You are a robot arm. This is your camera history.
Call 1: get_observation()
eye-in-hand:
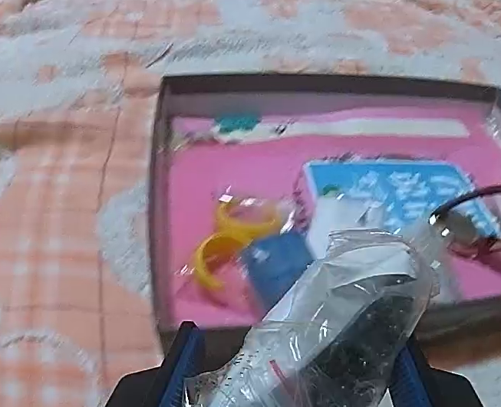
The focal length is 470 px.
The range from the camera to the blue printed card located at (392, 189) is 12.2in.
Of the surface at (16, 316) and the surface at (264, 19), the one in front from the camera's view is the surface at (16, 316).
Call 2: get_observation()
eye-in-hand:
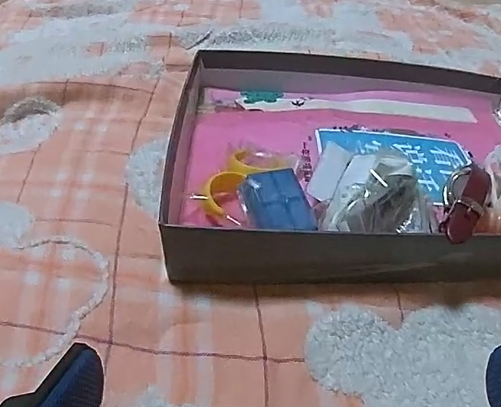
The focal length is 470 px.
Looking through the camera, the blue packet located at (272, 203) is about 9.9in away.
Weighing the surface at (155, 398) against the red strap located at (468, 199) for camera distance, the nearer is the surface at (155, 398).
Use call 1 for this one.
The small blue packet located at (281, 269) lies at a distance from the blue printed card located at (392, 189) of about 5.2in.
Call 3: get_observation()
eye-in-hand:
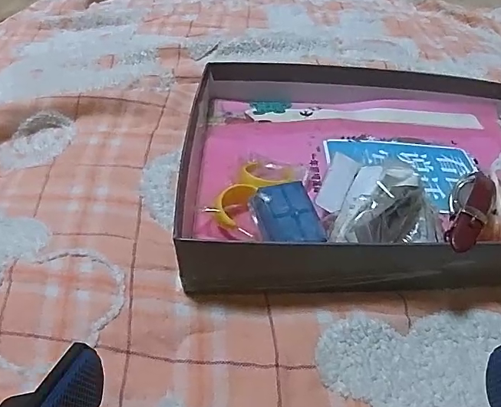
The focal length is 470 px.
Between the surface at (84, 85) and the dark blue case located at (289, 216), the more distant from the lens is the surface at (84, 85).
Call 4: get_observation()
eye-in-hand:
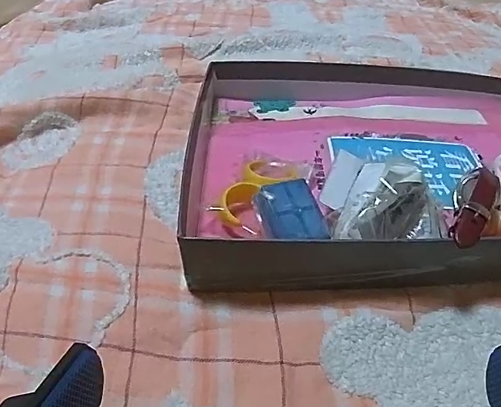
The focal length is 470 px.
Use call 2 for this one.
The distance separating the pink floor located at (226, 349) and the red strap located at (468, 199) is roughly 5.8in.
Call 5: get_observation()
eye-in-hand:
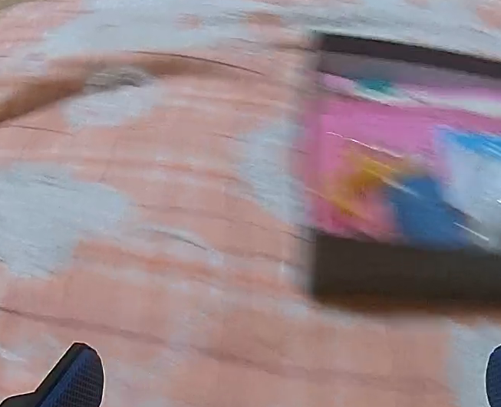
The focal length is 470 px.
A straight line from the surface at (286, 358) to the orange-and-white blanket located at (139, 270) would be 3.2in long.
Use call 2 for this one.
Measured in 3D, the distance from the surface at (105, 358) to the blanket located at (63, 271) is 2.3in.
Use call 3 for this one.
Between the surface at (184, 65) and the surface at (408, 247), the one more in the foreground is the surface at (408, 247).
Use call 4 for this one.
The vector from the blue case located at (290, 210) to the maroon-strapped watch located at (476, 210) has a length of 4.1in.
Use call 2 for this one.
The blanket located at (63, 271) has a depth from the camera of 9.6in.
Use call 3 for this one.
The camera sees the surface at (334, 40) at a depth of 22.1in.
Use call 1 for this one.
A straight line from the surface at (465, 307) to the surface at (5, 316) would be 9.1in long.
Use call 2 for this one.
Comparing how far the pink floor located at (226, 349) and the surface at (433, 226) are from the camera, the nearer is the pink floor located at (226, 349).
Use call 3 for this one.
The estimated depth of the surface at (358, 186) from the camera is 12.1in.
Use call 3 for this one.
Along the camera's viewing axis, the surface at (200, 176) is 13.1in out.
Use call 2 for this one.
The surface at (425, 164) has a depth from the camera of 13.3in.
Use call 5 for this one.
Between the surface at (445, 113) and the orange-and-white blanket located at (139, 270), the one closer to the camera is the orange-and-white blanket located at (139, 270).
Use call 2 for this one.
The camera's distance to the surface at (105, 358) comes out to 8.3in.
